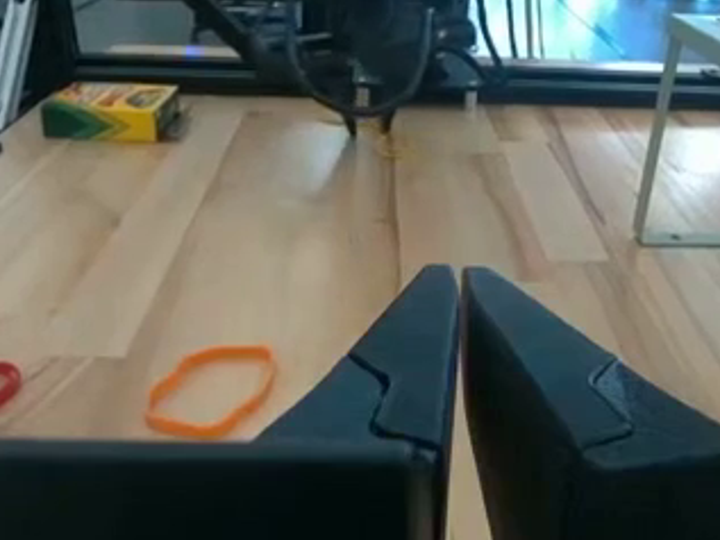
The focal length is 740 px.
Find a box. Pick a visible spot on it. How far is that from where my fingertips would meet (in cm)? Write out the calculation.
Where the fingertips would meet: at (471, 297), depth ≈ 10.9 cm
Box: at (94, 110), depth ≈ 61.2 cm
Ahead = object depth − fingertip depth = 61.2 − 10.9 = 50.3 cm
Right of the fingertips ≈ -26.5 cm
Down from the fingertips ≈ -7.0 cm
Total distance = √(ahead² + right² + down²) = √(50.3² + (-26.5)² + (-7.0)²) = 57.3 cm
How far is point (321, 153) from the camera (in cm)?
61.4
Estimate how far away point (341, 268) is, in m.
0.449
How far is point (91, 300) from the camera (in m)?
0.404
